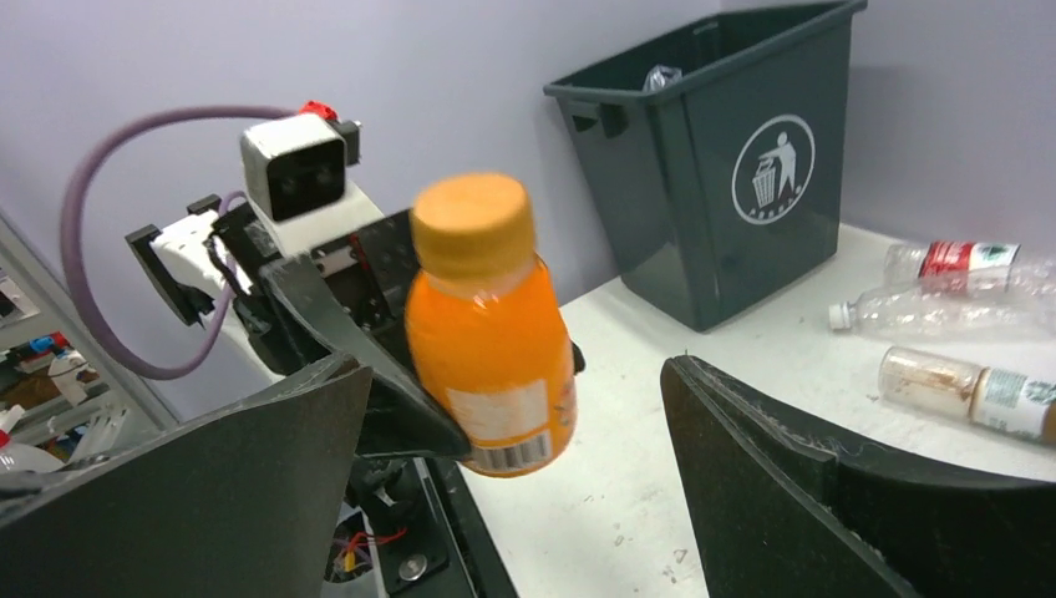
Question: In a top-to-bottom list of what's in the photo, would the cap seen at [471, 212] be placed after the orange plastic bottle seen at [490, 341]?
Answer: no

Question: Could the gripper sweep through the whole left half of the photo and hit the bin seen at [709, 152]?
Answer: no

